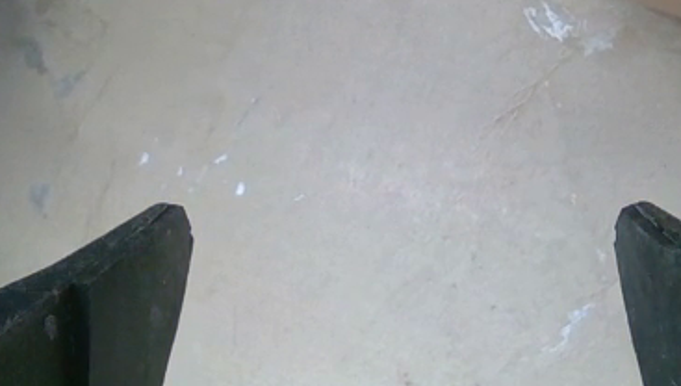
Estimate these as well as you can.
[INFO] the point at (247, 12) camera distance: 45 cm.
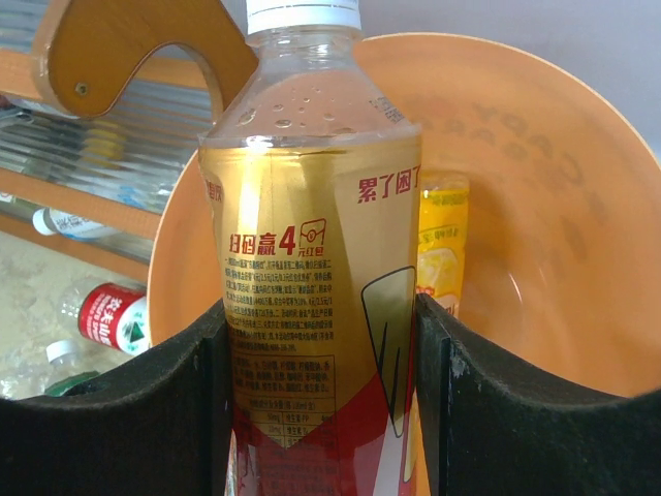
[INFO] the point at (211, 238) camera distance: 25 cm.
